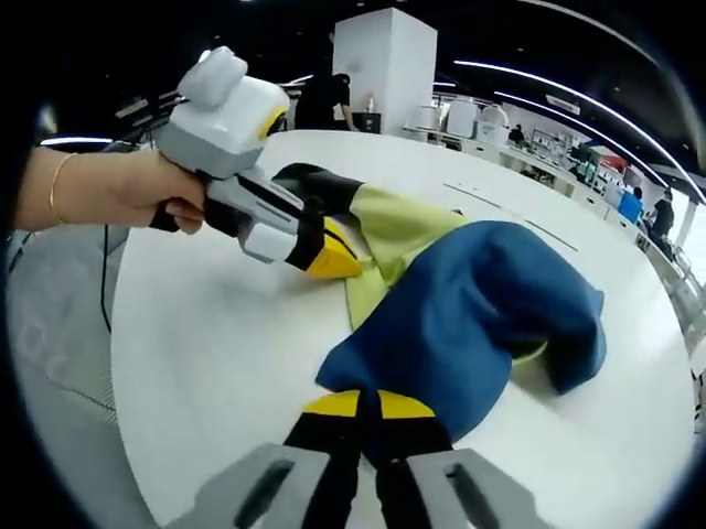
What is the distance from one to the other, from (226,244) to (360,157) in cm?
48.1

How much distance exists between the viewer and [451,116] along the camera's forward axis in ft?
5.737

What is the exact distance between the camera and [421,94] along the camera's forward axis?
2.171 metres

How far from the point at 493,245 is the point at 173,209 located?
214mm

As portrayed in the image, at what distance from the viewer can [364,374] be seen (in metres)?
0.125

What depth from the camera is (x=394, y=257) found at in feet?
0.638

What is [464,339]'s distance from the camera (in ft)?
0.371

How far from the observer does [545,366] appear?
12.9cm

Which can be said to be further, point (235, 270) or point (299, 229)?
point (235, 270)

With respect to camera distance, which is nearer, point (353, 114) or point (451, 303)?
point (451, 303)

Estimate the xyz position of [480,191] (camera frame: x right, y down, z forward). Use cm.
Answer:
(24.5, -19.3, 42.1)

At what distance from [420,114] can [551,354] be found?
2.656 meters

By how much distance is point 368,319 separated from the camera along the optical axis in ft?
0.451

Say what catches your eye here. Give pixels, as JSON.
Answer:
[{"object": "white square pillar", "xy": [384, 66]}]

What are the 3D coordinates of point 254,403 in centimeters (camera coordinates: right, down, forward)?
(-6.2, 6.9, 10.8)

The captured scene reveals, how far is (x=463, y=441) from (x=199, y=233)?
351mm

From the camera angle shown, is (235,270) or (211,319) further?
(235,270)

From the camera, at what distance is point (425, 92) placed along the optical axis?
217.8 cm
